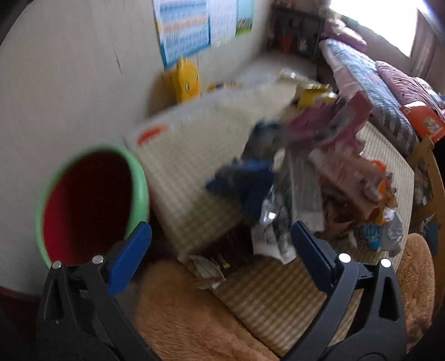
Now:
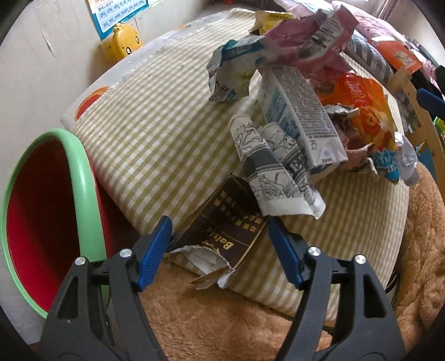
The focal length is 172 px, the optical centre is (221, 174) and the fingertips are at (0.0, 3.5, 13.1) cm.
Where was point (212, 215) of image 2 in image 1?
[221, 245]
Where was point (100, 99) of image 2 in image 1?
[160, 137]
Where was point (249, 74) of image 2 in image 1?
[274, 149]
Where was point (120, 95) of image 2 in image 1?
[176, 138]
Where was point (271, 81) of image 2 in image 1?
[288, 160]
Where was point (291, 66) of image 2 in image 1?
[308, 148]
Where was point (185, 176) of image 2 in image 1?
[211, 216]
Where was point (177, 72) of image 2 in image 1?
[224, 131]
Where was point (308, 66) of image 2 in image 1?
[323, 147]
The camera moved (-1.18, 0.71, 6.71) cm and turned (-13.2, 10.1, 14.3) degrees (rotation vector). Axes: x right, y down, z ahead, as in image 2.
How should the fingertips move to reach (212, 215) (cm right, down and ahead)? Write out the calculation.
Same point in image 1: (221, 245)
Lens distortion: too large to triangulate
Depth ~ 11.5 cm
Right of the camera = (x - centre x) * depth / focal length = (212 - 221) * 11.5 / 172 = -0.6 cm
Down from the camera = (y - centre y) * depth / focal length = (215 - 174) * 11.5 / 172 = 2.7 cm
From the fingertips = (right, down, depth) - fingertips = (-0.6, 2.7, 11.5) - (0.0, 3.5, 13.1) = (-0.6, -0.8, -1.6) cm
Between the fingers? maybe
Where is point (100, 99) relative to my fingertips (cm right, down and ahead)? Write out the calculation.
Same point in image 1: (160, 137)
Lens distortion: too large to triangulate
Depth ~ 17.5 cm
Right of the camera ~ -16.5 cm
Down from the camera ~ -10.3 cm
From the fingertips = (right, down, depth) - fingertips = (-16.5, -10.3, 17.5) - (0.0, 3.5, 13.1) = (-16.5, -13.8, 4.4) cm
Between the fingers? no
